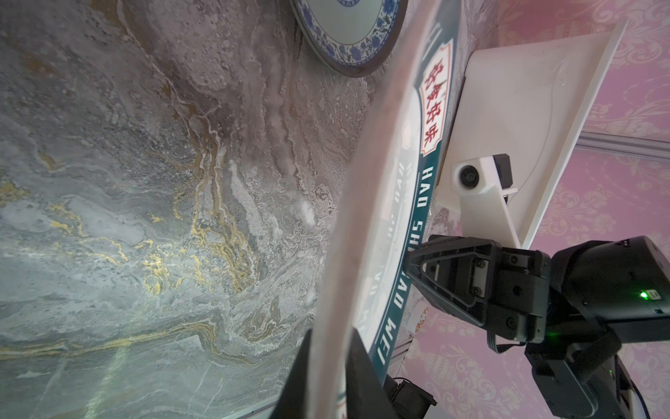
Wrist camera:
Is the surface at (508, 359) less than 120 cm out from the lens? yes
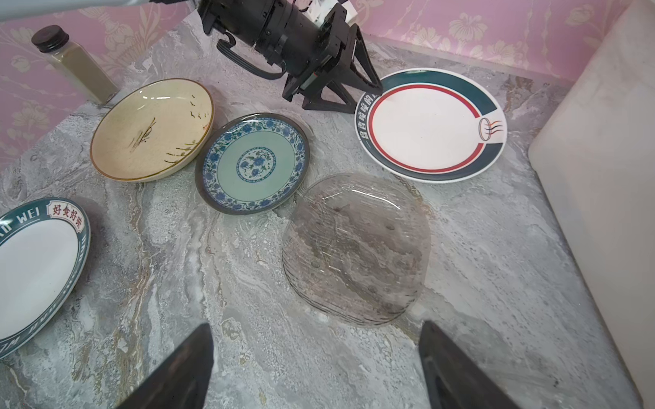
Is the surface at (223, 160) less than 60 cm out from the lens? yes
